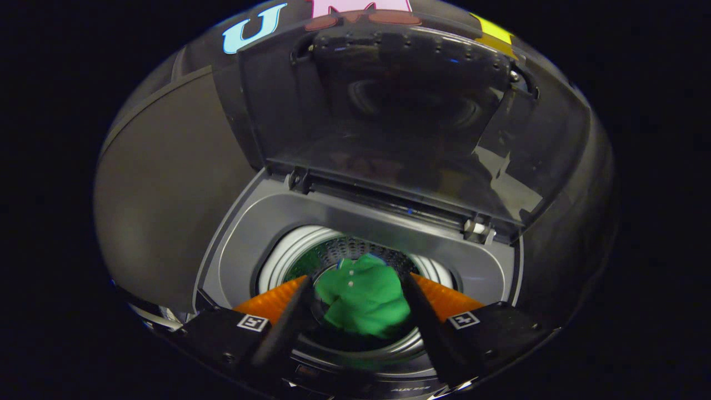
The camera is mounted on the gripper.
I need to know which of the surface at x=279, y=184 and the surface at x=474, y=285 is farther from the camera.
surface at x=279, y=184

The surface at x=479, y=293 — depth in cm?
16

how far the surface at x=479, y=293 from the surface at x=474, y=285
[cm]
2

